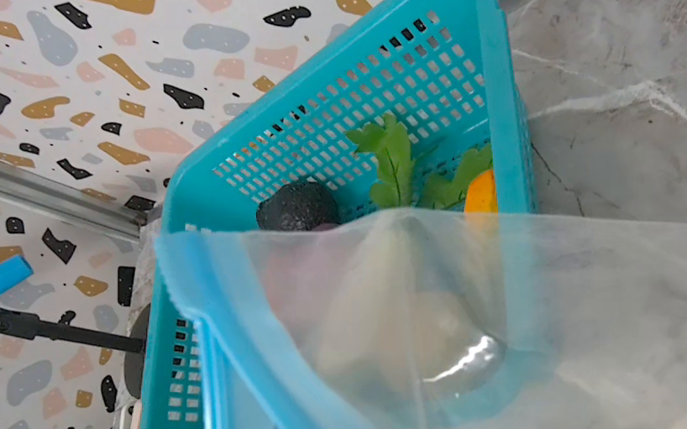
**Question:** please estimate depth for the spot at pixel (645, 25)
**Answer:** 359 millimeters

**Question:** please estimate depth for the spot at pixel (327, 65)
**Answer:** 425 millimeters

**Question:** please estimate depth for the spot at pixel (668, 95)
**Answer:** 329 millimeters

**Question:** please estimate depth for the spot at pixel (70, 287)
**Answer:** 837 millimeters

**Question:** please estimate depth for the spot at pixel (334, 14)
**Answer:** 548 millimeters

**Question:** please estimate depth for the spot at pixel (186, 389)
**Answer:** 478 millimeters

